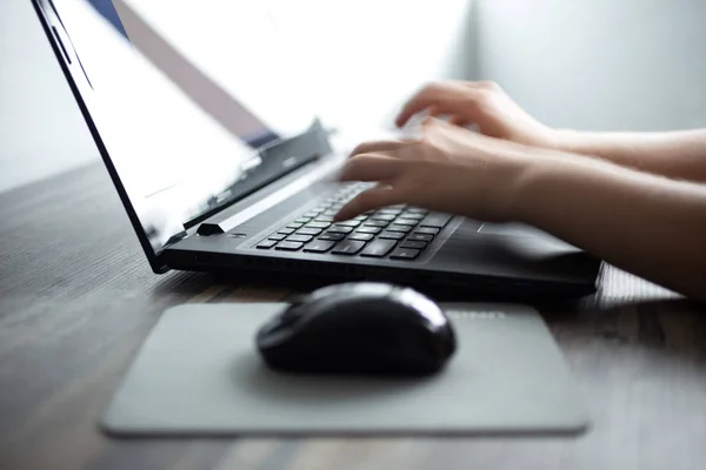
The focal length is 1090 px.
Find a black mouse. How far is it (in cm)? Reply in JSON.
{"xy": [359, 334], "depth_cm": 53.3}
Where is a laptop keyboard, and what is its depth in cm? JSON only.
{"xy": [360, 230], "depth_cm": 70.4}
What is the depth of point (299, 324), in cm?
53.9
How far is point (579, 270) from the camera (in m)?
0.63
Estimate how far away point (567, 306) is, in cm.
62.5
